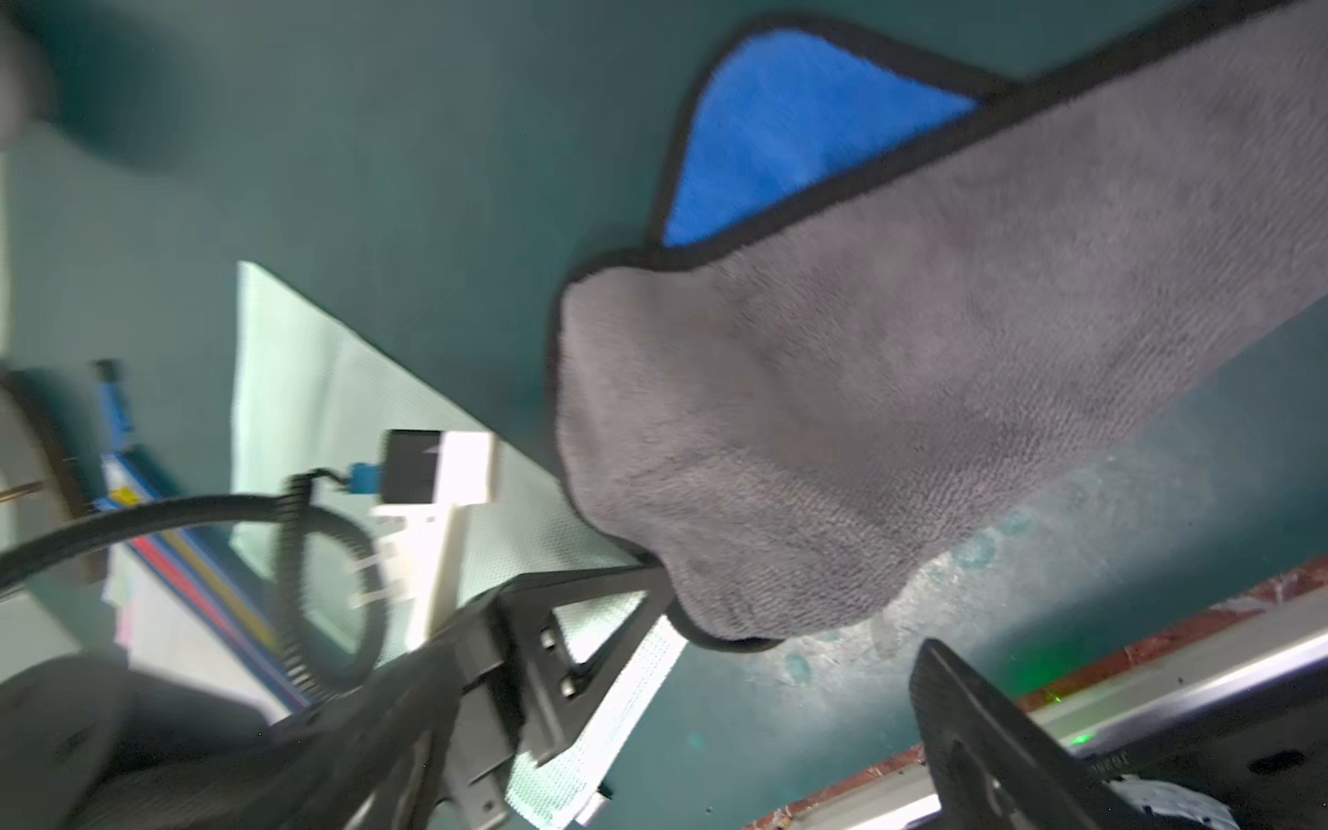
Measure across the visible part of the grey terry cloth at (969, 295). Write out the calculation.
Physical span ≈ 12.0 cm
Edges: (905, 147), (1048, 477)
Apparent span = √((1048 - 905)² + (477 - 147)²) = 360 px
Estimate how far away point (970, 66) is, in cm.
15.2
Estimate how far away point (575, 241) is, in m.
0.215
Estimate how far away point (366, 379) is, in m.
0.288
